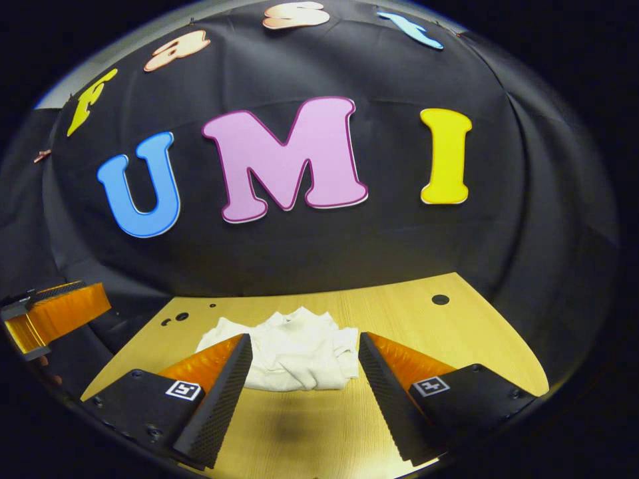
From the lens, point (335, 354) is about 40.3 centimetres away.
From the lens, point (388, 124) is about 44.0 centimetres away.
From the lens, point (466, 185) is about 51.4 centimetres away.
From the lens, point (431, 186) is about 51.5 centimetres away.
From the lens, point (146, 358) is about 36.6 centimetres away.
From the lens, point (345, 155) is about 46.5 centimetres away.
